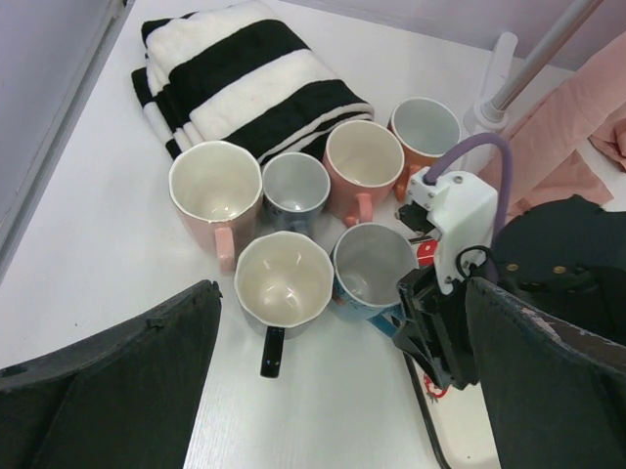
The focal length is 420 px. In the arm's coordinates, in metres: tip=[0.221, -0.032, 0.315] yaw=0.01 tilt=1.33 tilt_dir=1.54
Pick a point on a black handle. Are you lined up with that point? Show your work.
Black handle: at (275, 332)
Going straight down, the gripper lands at: (289, 384)
Gap right in the image ≈ -0.018 m
Gap up in the image ≈ 0.029 m
Image right, in the arm's axes = (cos(yaw), sin(yaw)) = (cos(0.01), sin(0.01)) = (1.000, 0.010)
Image up, in the arm's axes = (-sin(yaw), cos(yaw)) = (-0.010, 1.000)
Move = gap right × image right + gap up × image up = -0.018 × (1.000, 0.010) + 0.029 × (-0.010, 1.000) = (-0.018, 0.029) m
Target = tip + move = (0.221, -0.032) + (-0.018, 0.029) = (0.203, -0.003) m
Distance to move = √((-0.018)² + 0.029²) = 0.034 m
Lined up (within 0.02 m)? 0.034 ≥ 0.02, so no
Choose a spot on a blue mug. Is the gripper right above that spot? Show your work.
Blue mug: at (373, 256)
Going straight down, the gripper lands at: (289, 384)
Gap right in the image ≈ 0.077 m
Gap up in the image ≈ 0.121 m
Image right, in the arm's axes = (cos(yaw), sin(yaw)) = (cos(0.01), sin(0.01)) = (1.000, 0.010)
Image up, in the arm's axes = (-sin(yaw), cos(yaw)) = (-0.010, 1.000)
Move = gap right × image right + gap up × image up = 0.077 × (1.000, 0.010) + 0.121 × (-0.010, 1.000) = (0.076, 0.122) m
Target = tip + move = (0.221, -0.032) + (0.076, 0.122) = (0.297, 0.090) m
Distance to move = √(0.076² + 0.122²) = 0.144 m
Lined up (within 0.02 m)? 0.144 ≥ 0.02, so no
